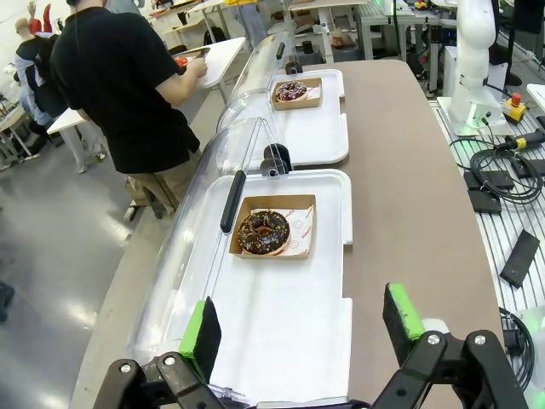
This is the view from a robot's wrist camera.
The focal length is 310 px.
What is the depth value of pixel <346, 313>? Answer in cm. Return JSON.
Answer: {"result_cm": 42.0}
closer to camera: pixel <378, 118> or pixel <23, 256>? Return JSON.
Answer: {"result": "pixel <378, 118>"}
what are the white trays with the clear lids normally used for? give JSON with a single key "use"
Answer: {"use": "displaying or serving food while keeping it covered"}
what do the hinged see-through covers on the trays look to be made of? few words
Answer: clear plastic
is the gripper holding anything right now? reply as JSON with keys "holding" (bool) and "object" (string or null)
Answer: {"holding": false, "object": null}
Work out how far the chocolate donut at pixel <262, 233> is from the camera's viewpoint. Answer in cm. Return JSON.
Answer: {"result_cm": 54.4}
